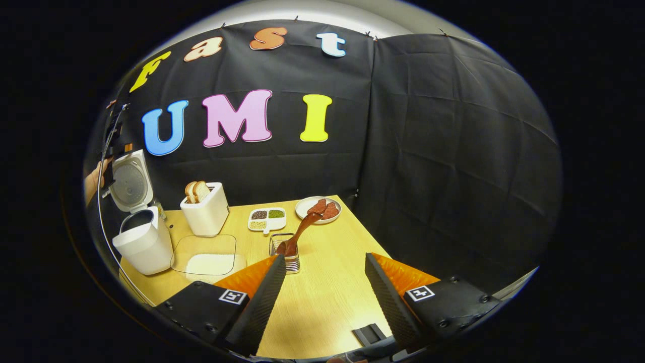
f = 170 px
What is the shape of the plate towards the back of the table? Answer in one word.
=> Round
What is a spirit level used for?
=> It is used to check whether a surface is perfectly horizontal or vertical.
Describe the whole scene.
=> A fisheye view shows a gripper with two dark and orange fingers reaching over a light wooden table. On the table are a white appliance with its lid open, a white toaster holding bread, a sectioned dish and a plate of food. Behind it, black curtains carry colourful letters spelling "Fast UMI".
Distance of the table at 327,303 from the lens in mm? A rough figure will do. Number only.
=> 288
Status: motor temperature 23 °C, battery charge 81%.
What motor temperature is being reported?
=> 23 °C
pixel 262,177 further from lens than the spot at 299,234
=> Yes.
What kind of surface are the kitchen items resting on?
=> They are resting on a light wood-coloured table.
